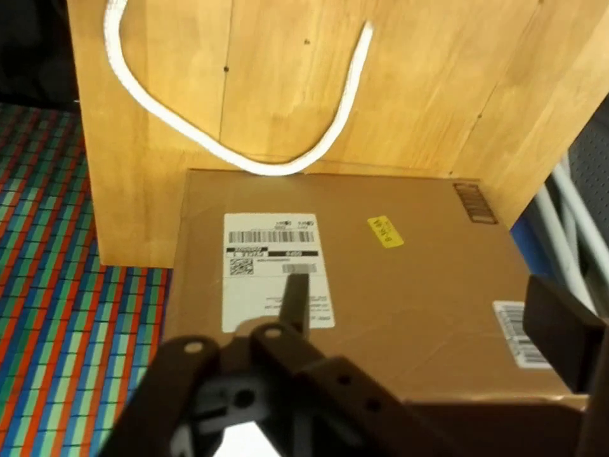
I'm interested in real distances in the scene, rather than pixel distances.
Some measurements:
**Question:** How far would I have to move to get from the spot at column 585, row 178 to the spot at column 239, row 229 in a straight line? Roughly is fine. Reply in plain English.
**Answer:** Around 101 cm.

**Question:** Need depth of the spot at column 239, row 229 from the camera. Roughly is fine. Reply in plain English.
**Answer:** Approximately 50 cm.

**Question:** Identify the one closer to the camera: the spot at column 585, row 178 or the spot at column 379, row 223. Reply in plain English.
**Answer:** I'd say the spot at column 379, row 223.

**Question:** How far is the spot at column 269, row 416 from where the picture was taken? Roughly is fine. Reply in plain English.
**Answer:** Maybe 12 cm.

